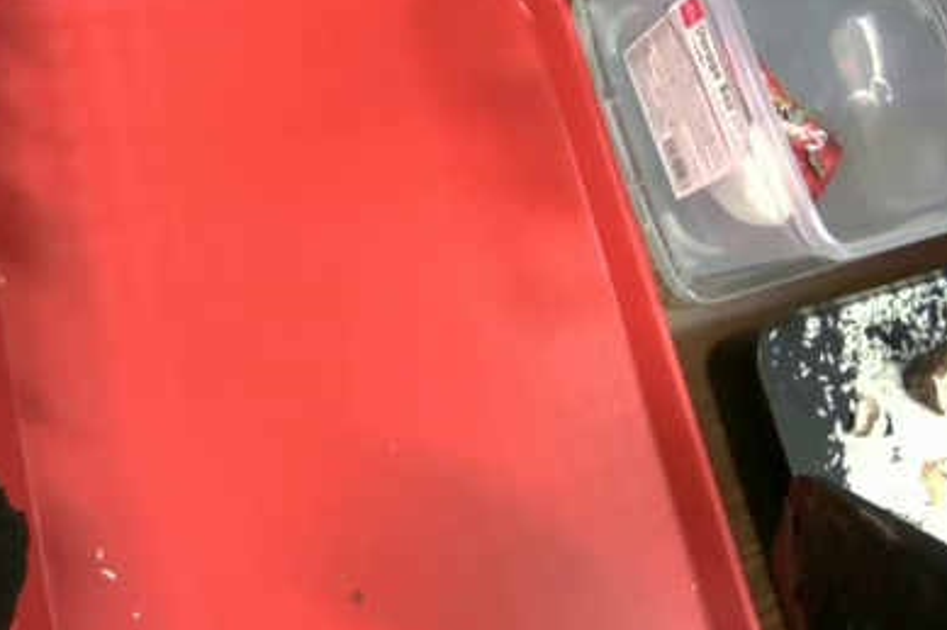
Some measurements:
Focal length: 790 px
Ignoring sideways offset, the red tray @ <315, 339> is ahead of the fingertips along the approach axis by 0.212 metres.
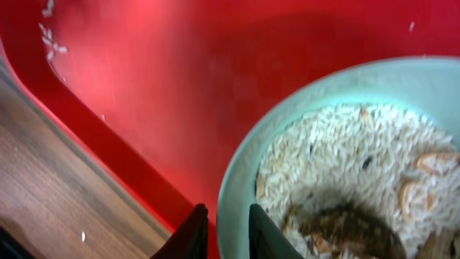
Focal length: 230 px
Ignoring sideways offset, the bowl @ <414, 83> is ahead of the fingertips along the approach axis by 0.018 metres.
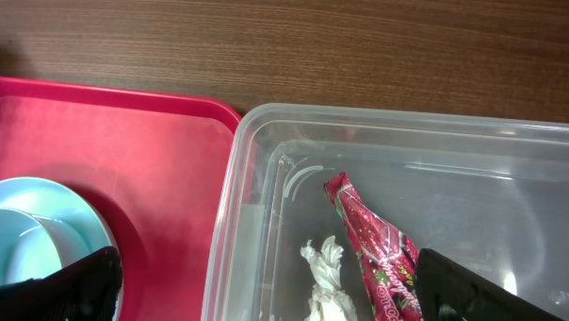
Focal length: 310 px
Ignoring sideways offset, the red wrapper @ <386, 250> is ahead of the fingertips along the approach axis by 0.093 metres.
